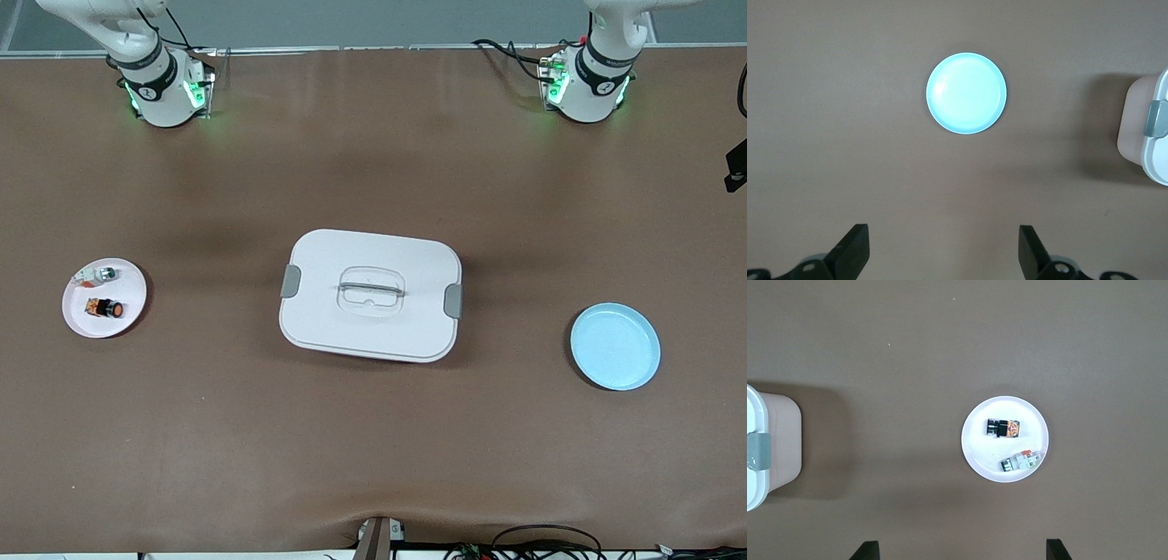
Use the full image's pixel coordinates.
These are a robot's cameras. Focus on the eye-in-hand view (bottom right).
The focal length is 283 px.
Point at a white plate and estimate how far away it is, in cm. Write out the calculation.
Position in the image: (987, 457)
Opposite edges: (961, 439), (1048, 439)
Size in pixels = 1048 - 961 = 87 px
Real size ~ 18.7 cm
Distance = focal length * real size / size in pixels = 283 * 18.7 / 87 = 60.8 cm
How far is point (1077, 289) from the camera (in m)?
0.575
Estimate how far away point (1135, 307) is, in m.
0.575
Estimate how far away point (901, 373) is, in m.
0.610
